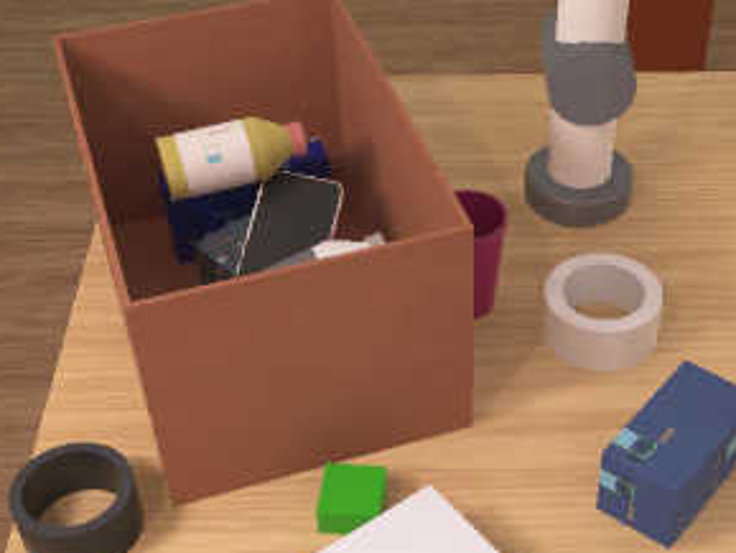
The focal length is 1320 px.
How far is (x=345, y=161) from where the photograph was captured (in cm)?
138.4

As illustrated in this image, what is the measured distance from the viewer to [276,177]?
1188 millimetres

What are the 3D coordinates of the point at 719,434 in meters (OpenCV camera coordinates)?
(0.276, 0.124, 1.017)

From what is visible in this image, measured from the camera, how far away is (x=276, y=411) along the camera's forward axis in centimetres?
105.0

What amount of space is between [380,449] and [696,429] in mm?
267

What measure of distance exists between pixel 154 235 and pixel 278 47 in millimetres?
228

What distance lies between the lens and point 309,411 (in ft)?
3.480

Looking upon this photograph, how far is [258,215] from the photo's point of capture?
1171mm

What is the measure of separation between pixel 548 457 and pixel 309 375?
22.1 centimetres

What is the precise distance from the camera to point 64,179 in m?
2.670

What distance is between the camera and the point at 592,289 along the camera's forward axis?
4.042 ft

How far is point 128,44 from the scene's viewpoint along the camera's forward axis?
4.060 ft

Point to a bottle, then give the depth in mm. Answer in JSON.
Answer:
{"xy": [227, 154], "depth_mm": 1141}

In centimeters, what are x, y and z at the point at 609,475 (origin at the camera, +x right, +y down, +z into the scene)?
(18.9, 15.6, 102.1)

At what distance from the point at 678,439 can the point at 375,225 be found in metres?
0.416
